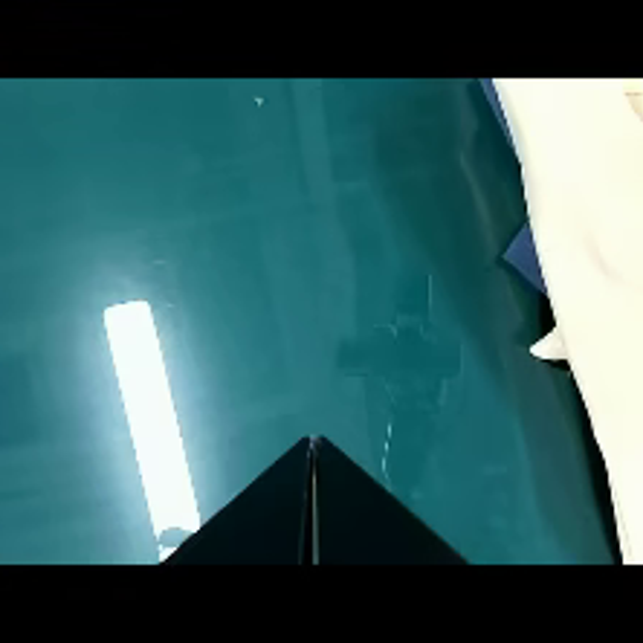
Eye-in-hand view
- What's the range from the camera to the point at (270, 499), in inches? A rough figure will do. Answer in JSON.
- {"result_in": 5}
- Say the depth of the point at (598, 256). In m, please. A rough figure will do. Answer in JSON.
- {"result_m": 0.33}
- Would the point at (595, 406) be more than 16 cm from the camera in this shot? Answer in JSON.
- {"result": true}
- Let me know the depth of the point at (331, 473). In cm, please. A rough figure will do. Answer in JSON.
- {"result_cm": 14}
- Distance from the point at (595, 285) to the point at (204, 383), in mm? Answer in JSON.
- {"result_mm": 207}
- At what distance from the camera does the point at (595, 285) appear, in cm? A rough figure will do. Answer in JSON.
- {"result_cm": 34}
